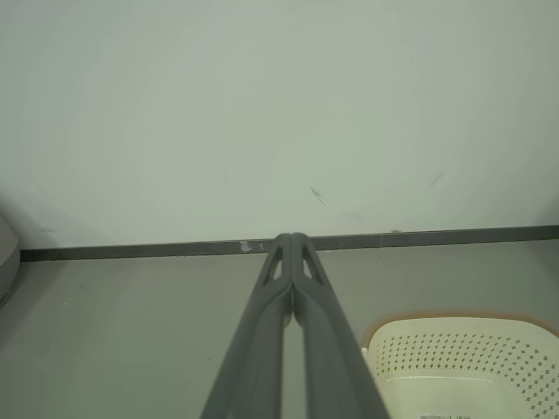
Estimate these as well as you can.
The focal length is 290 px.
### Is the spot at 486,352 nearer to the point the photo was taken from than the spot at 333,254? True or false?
True.

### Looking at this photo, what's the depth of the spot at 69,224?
0.769 m.

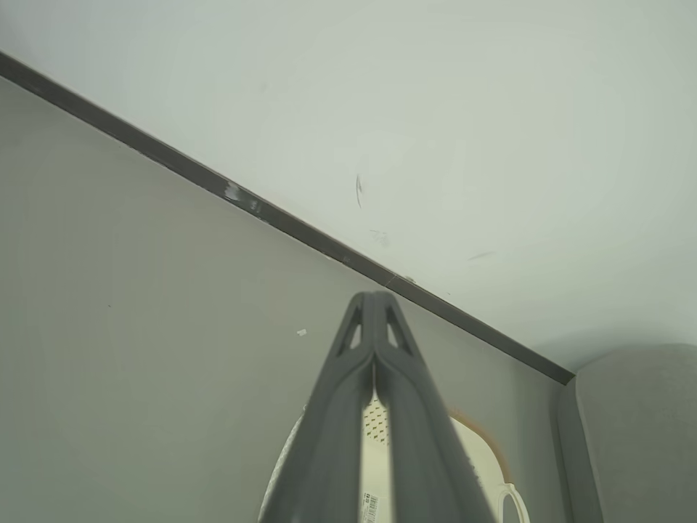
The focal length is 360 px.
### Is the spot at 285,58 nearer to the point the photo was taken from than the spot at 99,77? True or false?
True.

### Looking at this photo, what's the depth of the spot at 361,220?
0.649 m.

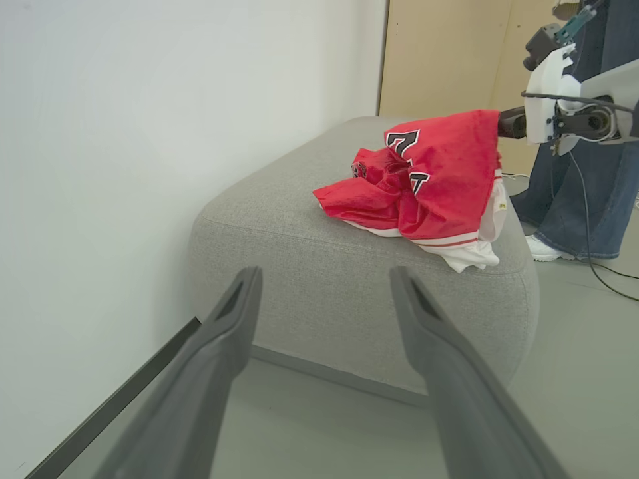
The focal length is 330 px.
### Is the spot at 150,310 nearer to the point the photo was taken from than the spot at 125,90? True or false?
False.

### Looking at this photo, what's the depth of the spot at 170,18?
0.481 m.

